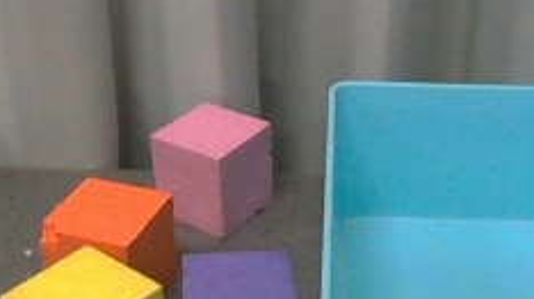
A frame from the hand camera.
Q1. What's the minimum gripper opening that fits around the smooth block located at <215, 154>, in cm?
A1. 8.2cm

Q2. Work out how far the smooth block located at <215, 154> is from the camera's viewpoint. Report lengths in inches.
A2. 23.2in

